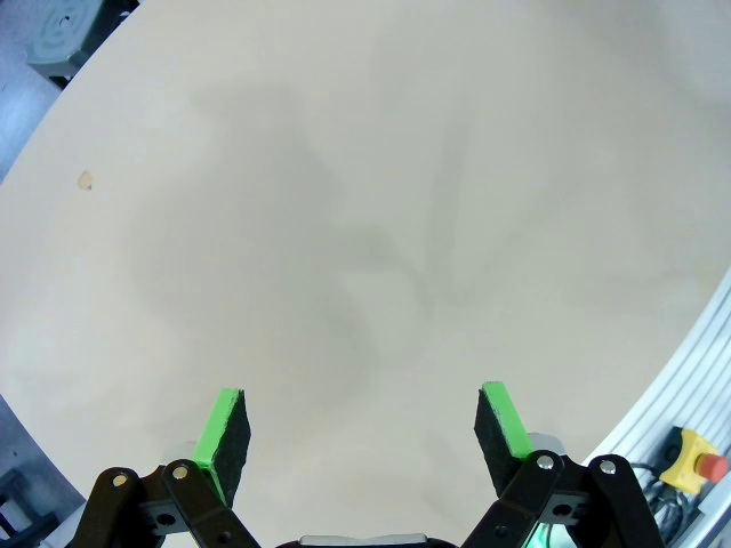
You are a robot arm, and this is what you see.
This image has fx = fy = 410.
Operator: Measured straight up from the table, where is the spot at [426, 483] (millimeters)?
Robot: It's 0 mm up.
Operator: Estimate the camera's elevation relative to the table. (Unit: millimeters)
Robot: It's 305 mm up.
